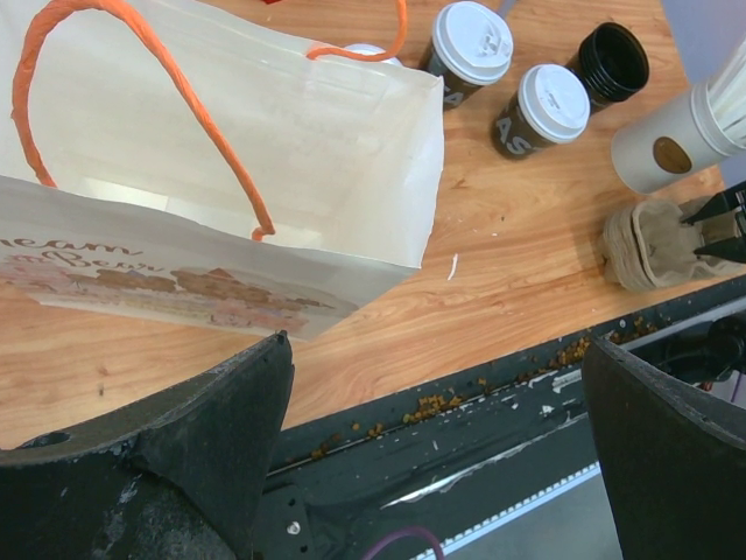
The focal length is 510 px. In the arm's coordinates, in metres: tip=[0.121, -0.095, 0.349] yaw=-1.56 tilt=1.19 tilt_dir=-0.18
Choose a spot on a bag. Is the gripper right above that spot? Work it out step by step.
Bag: pixel (121, 244)
Spot straight below the gripper: (272, 393)
Gap right in the image ≈ -0.103 m
Gap up in the image ≈ 0.058 m
Image right, in the arm's axes = (cos(yaw), sin(yaw)) = (cos(-1.56), sin(-1.56)) = (0.011, -1.000)
Image up, in the arm's axes = (-sin(yaw), cos(yaw)) = (1.000, 0.011)
Move = gap right · image right + gap up · image up = -0.103 · (0.011, -1.000) + 0.058 · (1.000, 0.011) = (0.057, 0.104) m
Target = tip + move = (0.121, -0.095) + (0.057, 0.104) = (0.178, 0.009) m
Length of the move = √(0.057² + 0.104²) = 0.119 m
Lined up (within 0.02 m)? 0.119 ≥ 0.02, so no
